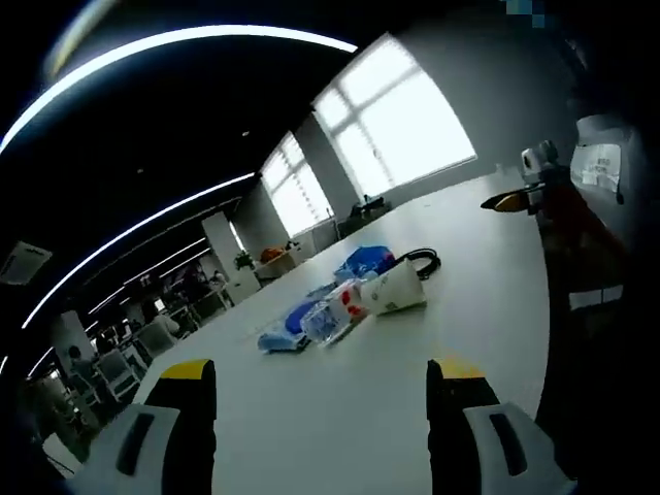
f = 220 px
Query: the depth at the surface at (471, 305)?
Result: About 26.6 centimetres.
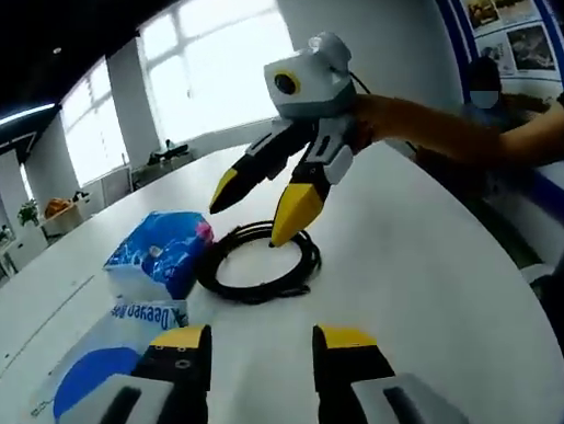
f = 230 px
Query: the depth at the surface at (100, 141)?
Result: About 302.2 centimetres.
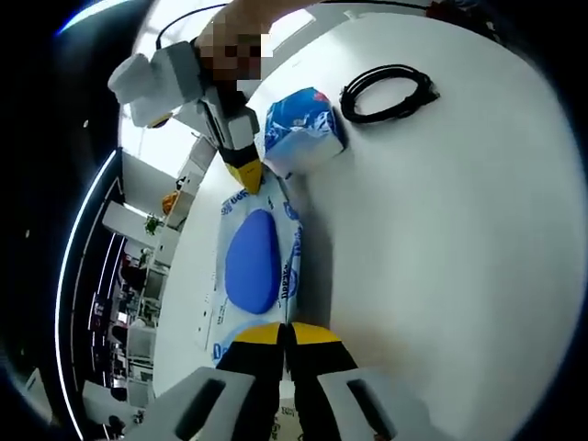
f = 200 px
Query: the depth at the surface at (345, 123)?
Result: About 22.0 centimetres.
